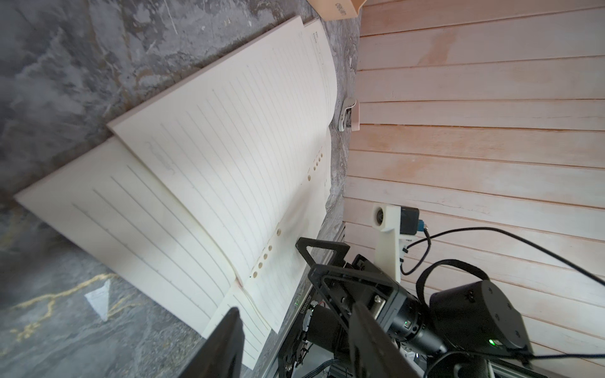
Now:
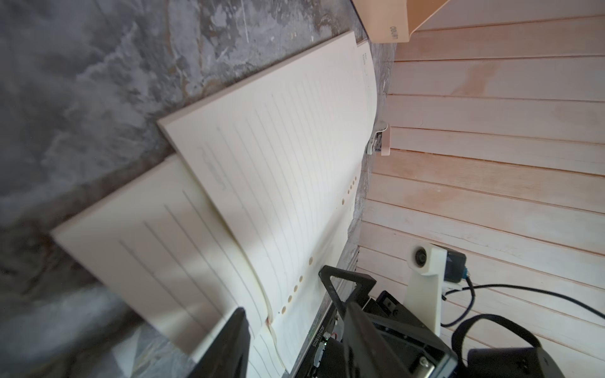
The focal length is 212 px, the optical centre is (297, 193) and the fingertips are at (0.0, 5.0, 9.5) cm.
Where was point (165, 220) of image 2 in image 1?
[113, 188]
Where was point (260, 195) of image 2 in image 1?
[210, 177]
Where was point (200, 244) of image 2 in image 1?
[152, 211]
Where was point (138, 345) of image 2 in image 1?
[110, 294]
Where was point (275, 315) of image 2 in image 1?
[246, 278]
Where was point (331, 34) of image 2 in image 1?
[273, 17]
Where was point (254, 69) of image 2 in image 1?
[188, 57]
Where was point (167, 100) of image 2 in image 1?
[102, 90]
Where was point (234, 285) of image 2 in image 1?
[194, 249]
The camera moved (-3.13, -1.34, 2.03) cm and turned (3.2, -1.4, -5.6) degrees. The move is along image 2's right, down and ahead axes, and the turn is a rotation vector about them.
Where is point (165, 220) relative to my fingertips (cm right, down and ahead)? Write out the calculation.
In image 1: (113, 188)
Lens distortion: small
With the camera's turn undone = (113, 188) rotated by (-3.2, 1.4, 5.6) degrees = (123, 183)
Shift in x = 123 − 165 = -42 px
Pixels from centre = 123 − 297 = -174 px
Depth = (focal length × move right − pixels from centre × move ahead) / shift = (212 × (-3.13) − (-174) × 2.03) / (-42) = (-663.56 − (-353.22)) / (-42) = -310.34 / (-42) = 7.4 cm
Right of the camera = (x − centre x) × depth / focal length = (165 − 297) × 7.4 / 212 = -4.6 cm
Down from the camera = (y − centre y) × depth / focal length = (220 − 193) × 7.4 / 212 = 0.9 cm
Offset = (right, down, depth) − fingertips = (-4.6, 0.9, 7.4) − (0.0, 5.0, 9.5) = (-4.6, -4.1, -2.1) cm
Between the fingers? no
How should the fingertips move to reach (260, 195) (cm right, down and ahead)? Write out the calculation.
In image 1: (210, 177)
Lens distortion: small
With the camera's turn undone = (210, 177) rotated by (-3.2, 1.4, 5.6) degrees = (218, 181)
Shift in x = 218 − 260 = -42 px
Pixels from centre = 218 − 297 = -79 px
Depth = (focal length × move right − pixels from centre × move ahead) / shift = (212 × (-3.13) − (-79) × 2.03) / (-42) = (-663.56 − (-160.37)) / (-42) = -503.19 / (-42) = 12.0 cm
Right of the camera = (x − centre x) × depth / focal length = (260 − 297) × 12.0 / 212 = -2.1 cm
Down from the camera = (y − centre y) × depth / focal length = (195 − 193) × 12.0 / 212 = 0.1 cm
Offset = (right, down, depth) − fingertips = (-2.1, 0.1, 12.0) − (0.0, 5.0, 9.5) = (-2.1, -4.9, 2.5) cm
Between the fingers? no
